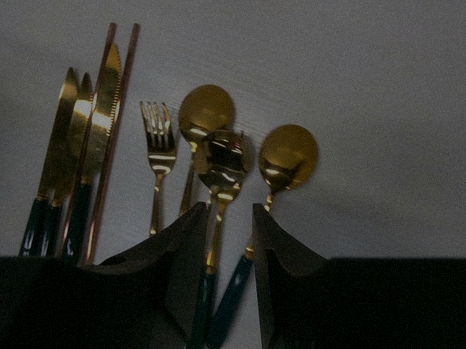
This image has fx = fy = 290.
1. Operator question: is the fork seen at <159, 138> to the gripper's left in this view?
Yes
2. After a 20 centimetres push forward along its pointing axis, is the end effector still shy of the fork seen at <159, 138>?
No
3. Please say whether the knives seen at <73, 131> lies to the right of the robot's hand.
No
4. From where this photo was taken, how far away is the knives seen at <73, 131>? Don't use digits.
Twenty-four centimetres
